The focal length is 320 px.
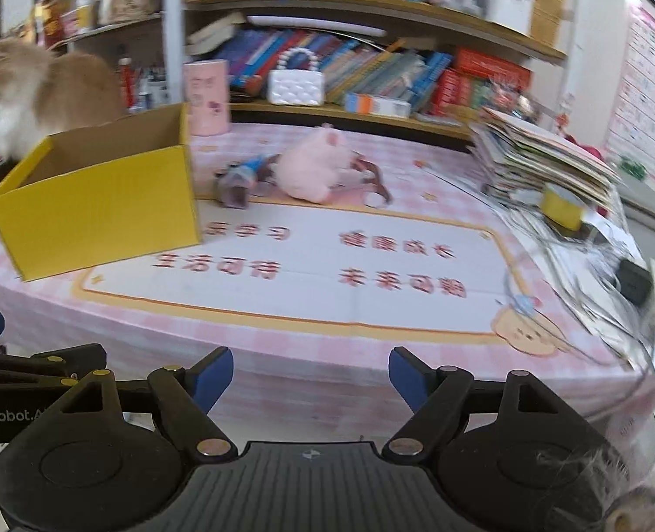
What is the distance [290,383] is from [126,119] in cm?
43.4

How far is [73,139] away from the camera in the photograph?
0.357 m

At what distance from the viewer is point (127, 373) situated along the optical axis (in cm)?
29.1

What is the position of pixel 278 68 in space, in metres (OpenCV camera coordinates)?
(-0.106, -0.456, 0.649)

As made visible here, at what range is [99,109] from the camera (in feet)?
1.387

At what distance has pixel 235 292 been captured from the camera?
0.298 m

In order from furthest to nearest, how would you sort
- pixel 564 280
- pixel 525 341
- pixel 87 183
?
1. pixel 564 280
2. pixel 525 341
3. pixel 87 183

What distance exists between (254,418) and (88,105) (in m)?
0.563

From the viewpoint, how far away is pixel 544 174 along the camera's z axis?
484mm

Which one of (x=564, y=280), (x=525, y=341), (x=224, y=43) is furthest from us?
(x=224, y=43)

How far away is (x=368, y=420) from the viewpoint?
0.270 m

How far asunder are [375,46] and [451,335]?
68.3 centimetres

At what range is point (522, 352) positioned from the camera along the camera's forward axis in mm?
271

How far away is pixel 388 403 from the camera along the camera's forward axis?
0.853 feet

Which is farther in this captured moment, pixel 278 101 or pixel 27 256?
pixel 278 101

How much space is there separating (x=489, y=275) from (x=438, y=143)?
47.7 centimetres

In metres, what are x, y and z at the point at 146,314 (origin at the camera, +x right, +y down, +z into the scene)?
(-0.165, 0.044, 0.264)

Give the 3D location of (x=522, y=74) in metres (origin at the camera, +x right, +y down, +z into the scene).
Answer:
(0.518, -0.500, 0.632)

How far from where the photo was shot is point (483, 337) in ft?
0.929

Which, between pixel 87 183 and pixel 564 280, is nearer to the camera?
pixel 87 183

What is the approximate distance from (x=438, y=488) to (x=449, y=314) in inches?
10.83

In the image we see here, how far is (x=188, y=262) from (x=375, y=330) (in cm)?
20.2

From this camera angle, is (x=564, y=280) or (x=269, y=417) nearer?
(x=269, y=417)
